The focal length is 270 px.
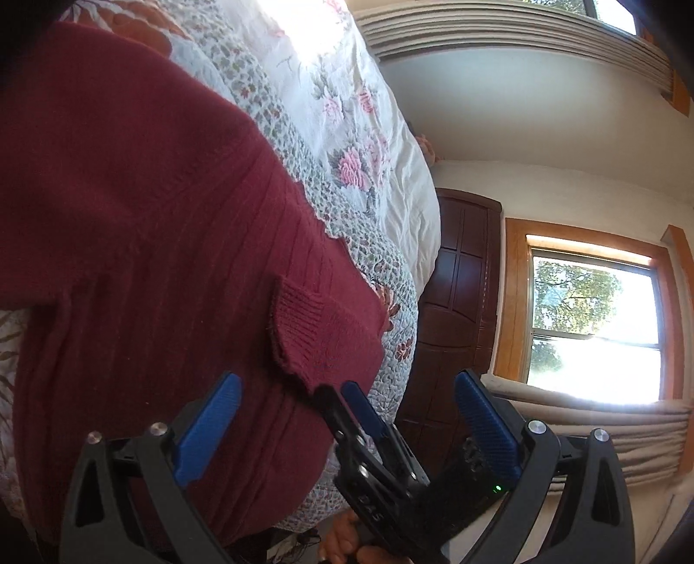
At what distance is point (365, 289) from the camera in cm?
40.3

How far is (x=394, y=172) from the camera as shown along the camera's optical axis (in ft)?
3.049

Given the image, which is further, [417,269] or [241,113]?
[417,269]

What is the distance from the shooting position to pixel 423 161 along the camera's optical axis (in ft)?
3.480

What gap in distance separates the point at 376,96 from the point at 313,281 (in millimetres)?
881

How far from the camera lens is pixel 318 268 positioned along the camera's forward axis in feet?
0.911

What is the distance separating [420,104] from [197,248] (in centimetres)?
188.1

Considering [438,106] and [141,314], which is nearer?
[141,314]

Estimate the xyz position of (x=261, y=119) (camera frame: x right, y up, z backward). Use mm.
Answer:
(-96, 198, -240)

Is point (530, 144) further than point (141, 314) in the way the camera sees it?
Yes

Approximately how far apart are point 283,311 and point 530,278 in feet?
4.969

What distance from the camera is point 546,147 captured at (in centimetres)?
130.4

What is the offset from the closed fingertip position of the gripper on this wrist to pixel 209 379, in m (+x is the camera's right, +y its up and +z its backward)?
(-0.094, -0.023, -0.028)

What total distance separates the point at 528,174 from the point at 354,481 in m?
2.161

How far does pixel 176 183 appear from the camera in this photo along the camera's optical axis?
132 millimetres

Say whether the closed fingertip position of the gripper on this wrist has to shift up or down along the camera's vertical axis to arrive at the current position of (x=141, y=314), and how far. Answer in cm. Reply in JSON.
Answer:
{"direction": "up", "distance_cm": 2.4}

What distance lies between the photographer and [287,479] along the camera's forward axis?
249 mm

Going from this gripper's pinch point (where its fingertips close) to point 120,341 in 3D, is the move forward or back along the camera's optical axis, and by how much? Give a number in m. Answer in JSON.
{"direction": "back", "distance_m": 0.021}

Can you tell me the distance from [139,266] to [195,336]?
0.058 m

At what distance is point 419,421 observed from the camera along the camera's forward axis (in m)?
1.038

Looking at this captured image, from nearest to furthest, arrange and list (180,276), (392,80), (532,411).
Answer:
(180,276)
(532,411)
(392,80)

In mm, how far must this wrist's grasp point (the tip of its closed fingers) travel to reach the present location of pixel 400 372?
565

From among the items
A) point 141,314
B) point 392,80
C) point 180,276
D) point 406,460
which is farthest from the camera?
point 392,80

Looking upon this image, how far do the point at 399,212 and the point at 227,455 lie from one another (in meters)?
0.925

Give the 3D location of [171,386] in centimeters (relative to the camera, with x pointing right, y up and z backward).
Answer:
(-11.2, -5.8, -13.5)

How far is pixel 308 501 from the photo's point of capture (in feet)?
1.513

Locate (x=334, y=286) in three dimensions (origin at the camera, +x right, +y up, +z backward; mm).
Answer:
(-15, 10, -310)
